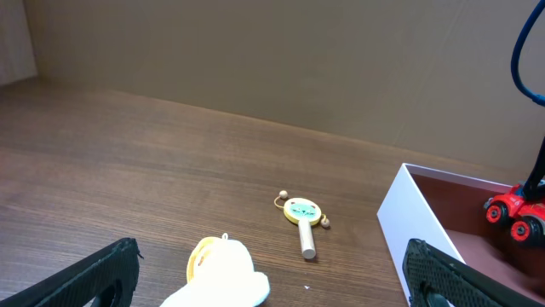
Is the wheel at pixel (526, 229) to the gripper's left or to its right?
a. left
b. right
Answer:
b.
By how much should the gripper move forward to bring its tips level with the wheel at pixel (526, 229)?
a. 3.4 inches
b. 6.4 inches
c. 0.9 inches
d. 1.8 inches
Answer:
b.
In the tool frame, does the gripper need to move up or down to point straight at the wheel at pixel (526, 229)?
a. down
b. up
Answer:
a.
